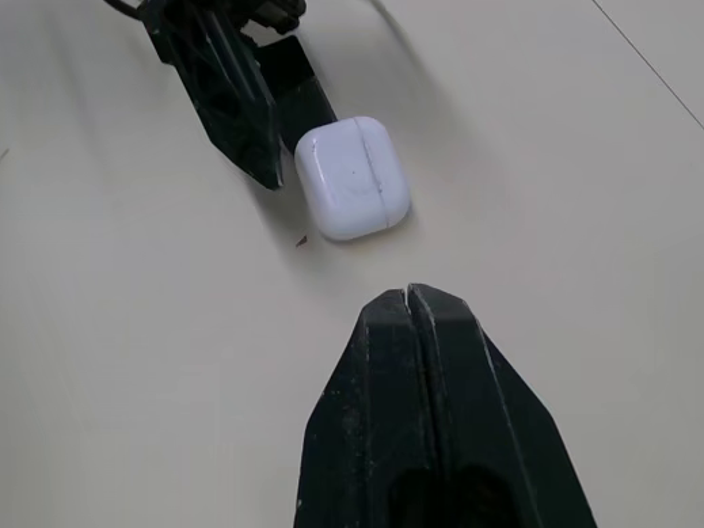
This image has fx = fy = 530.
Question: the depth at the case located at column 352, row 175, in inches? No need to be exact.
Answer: About 9in

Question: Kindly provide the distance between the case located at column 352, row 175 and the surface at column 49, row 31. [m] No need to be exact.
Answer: About 0.18m

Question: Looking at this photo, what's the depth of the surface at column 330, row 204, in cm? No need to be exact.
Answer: About 23cm

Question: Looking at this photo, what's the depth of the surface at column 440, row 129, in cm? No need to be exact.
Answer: About 27cm

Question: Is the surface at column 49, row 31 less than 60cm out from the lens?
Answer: Yes

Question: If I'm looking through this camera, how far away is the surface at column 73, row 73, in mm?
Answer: About 263mm

